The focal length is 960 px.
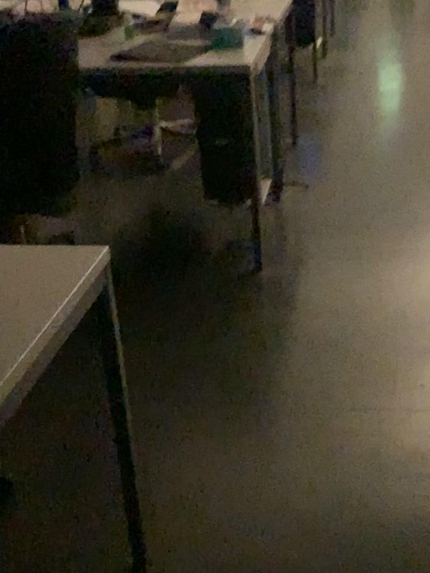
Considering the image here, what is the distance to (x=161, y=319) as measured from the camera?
3186mm

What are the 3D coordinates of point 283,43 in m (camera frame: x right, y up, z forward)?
(0.28, 0.99, 3.97)

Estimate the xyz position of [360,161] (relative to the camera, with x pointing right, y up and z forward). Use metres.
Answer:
(0.68, 0.59, 4.55)

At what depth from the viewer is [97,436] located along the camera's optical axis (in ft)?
8.45

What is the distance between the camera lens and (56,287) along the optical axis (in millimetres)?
1645

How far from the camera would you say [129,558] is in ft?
6.90

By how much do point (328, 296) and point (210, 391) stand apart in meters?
0.70

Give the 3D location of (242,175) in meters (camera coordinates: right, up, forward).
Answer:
(0.10, 0.41, 3.61)

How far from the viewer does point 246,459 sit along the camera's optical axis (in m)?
2.41

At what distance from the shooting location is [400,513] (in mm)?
2156

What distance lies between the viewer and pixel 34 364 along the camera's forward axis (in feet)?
4.64

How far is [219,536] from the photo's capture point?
215 cm

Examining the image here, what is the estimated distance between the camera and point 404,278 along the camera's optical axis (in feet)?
10.9
